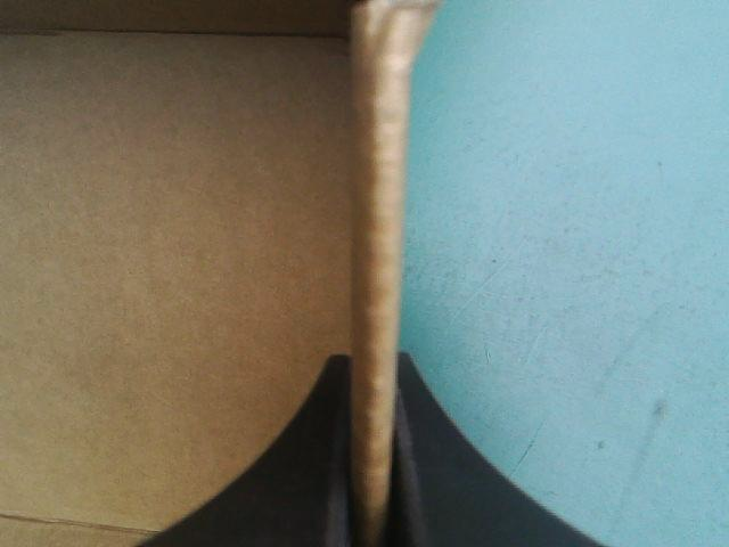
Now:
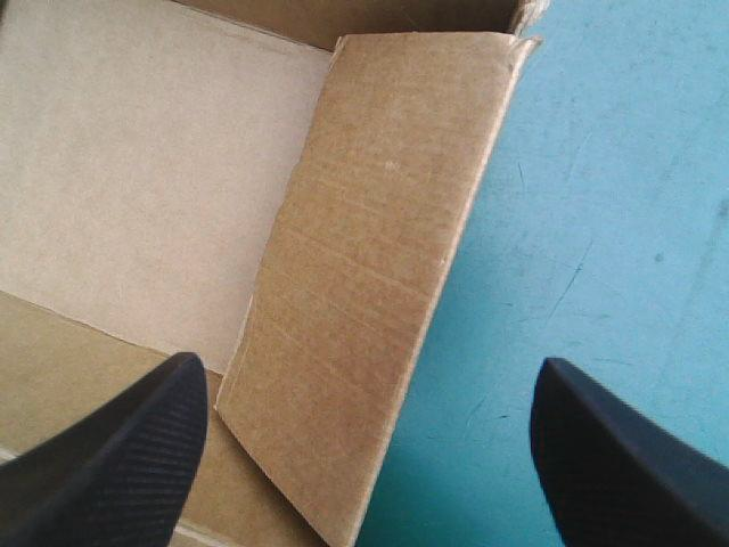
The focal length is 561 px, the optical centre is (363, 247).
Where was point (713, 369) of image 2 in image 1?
out of view
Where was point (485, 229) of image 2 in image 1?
[453, 397]
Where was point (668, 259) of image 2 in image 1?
[609, 447]
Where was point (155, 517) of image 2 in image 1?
on the gripper
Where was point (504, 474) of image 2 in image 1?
out of view
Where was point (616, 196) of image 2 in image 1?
[566, 384]
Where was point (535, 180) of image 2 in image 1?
[498, 360]
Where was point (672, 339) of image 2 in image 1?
[611, 524]
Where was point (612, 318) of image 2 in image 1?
[558, 496]
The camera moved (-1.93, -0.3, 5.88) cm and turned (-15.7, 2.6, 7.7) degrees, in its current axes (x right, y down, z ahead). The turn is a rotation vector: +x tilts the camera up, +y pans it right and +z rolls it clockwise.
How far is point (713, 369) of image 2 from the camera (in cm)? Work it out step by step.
Match in image 1: out of view, so can't triangulate
Estimated depth ≈ 27.2 cm
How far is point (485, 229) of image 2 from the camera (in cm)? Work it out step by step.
Match in image 1: (453, 397)
Lens distortion: small
With the camera's turn undone = (453, 397) rotated by (15.7, -2.6, -7.7) degrees = (433, 229)
Shift in x = 433 - 485 = -52 px
Pixels from centre = 433 - 363 = 70 px
Depth = (focal length × move right - pixels from centre × move ahead) / shift = (561 × (-1.93) - 70 × 5.88) / (-52) = (-1082.73 - 411.6) / (-52) = -1494.33 / (-52) = 28.7 cm
